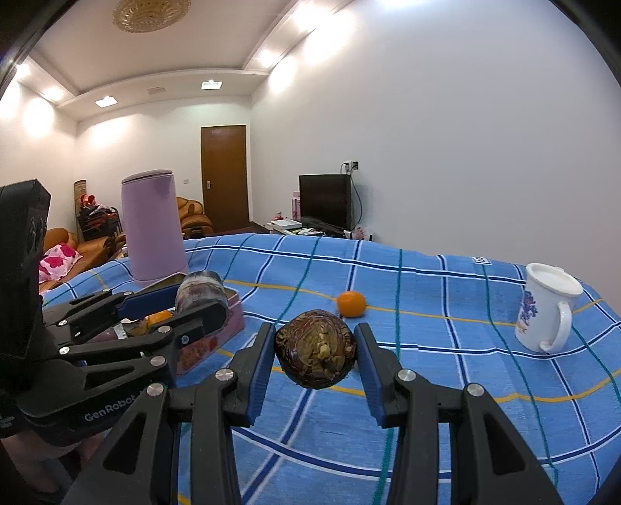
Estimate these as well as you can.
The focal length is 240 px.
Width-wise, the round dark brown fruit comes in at 0.037 m.
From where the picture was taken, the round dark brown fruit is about 0.102 m away.
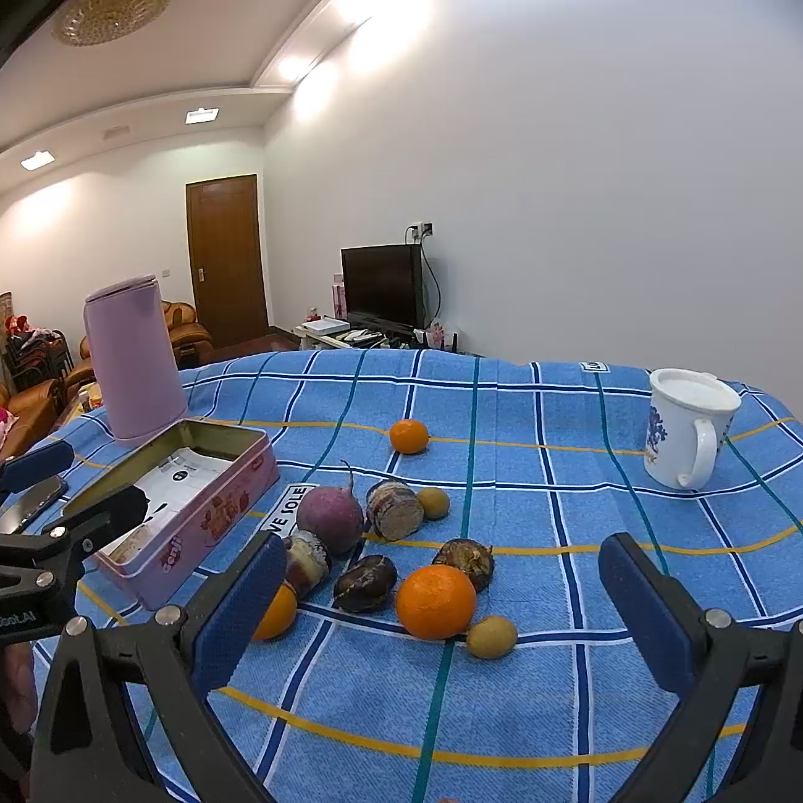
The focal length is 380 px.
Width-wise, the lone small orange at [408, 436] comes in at 0.041 m.
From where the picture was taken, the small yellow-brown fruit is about 0.183 m away.
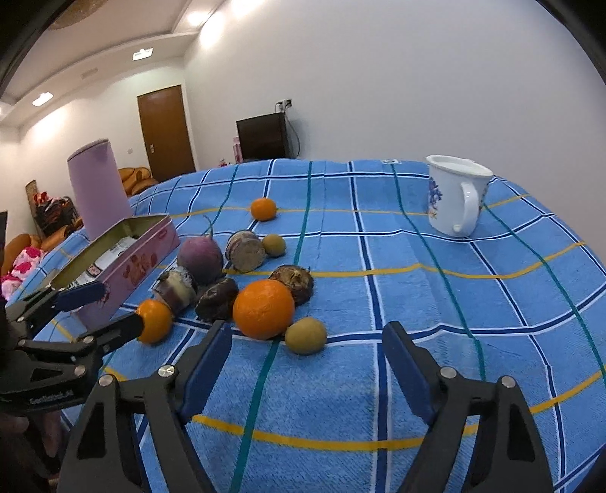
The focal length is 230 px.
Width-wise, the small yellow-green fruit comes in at 0.030 m.
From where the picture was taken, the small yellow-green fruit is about 0.150 m away.
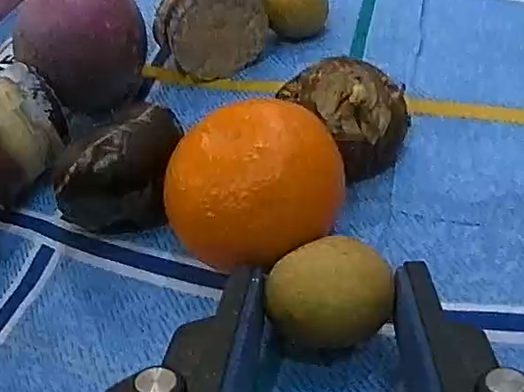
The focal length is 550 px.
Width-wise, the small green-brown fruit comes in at 0.029 m.
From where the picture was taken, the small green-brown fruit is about 0.110 m away.
